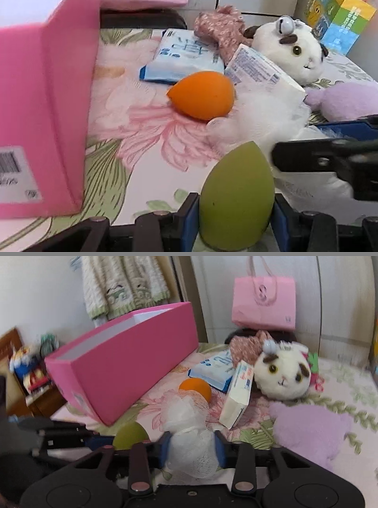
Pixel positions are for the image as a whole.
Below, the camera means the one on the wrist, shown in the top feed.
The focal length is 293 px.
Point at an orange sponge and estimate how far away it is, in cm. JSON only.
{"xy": [202, 100], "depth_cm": 22.3}
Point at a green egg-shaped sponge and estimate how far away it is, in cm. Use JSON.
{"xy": [235, 196], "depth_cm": 12.5}
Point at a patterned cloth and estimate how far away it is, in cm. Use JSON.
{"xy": [222, 26], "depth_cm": 29.5}
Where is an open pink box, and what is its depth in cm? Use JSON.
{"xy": [7, 110], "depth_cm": 9.0}
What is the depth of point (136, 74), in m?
0.280
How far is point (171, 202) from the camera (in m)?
0.170
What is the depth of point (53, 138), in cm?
10.7
